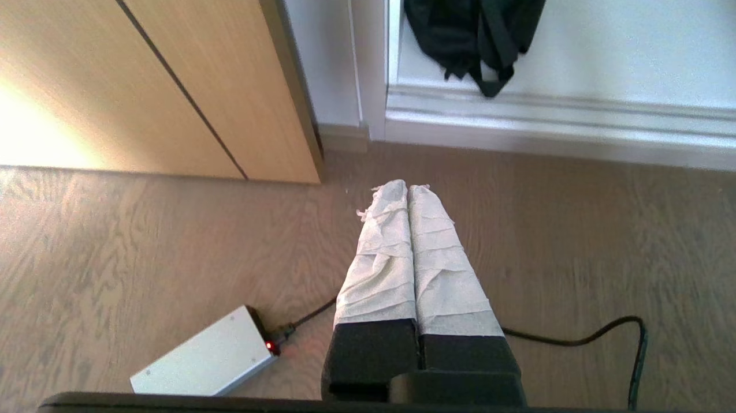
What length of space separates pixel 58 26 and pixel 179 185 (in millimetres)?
395

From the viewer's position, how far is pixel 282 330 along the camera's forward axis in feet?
2.144

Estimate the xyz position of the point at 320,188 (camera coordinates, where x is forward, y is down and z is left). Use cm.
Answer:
(78.3, -3.8, 9.8)

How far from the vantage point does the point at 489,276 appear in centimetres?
69.6

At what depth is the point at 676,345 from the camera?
638 mm

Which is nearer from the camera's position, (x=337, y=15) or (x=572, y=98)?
(x=337, y=15)

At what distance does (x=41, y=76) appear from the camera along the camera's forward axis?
0.526 meters

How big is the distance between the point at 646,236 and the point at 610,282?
4.98 inches

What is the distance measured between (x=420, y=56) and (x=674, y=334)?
2.351 feet

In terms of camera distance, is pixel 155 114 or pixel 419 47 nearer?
pixel 155 114

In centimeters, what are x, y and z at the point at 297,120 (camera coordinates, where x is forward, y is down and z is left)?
(57.2, -13.2, 10.7)

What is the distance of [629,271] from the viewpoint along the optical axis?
2.270 ft

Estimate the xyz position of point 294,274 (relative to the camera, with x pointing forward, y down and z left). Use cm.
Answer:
(71.1, 13.0, 13.9)

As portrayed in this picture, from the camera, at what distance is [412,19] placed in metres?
0.751

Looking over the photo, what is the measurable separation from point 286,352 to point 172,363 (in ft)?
0.602

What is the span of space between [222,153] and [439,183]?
42.9 cm

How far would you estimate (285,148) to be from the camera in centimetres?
64.8

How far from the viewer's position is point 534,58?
0.807 meters

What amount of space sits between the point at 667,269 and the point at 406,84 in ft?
2.034

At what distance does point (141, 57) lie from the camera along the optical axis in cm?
47.6

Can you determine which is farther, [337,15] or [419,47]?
[419,47]
